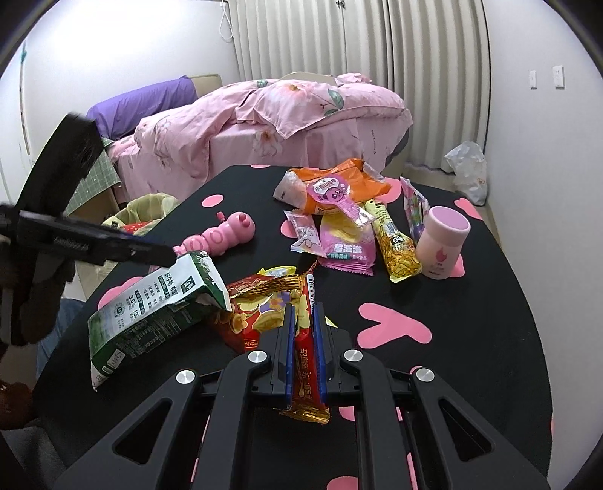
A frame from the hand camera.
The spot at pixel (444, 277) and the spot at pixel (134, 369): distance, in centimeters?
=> 32.5cm
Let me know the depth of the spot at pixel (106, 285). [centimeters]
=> 21.9cm
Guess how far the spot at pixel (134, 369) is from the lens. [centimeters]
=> 14.6cm
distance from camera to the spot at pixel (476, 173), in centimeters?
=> 123.2cm
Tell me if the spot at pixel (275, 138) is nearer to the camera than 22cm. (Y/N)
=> N
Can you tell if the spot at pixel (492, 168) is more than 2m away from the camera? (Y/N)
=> N
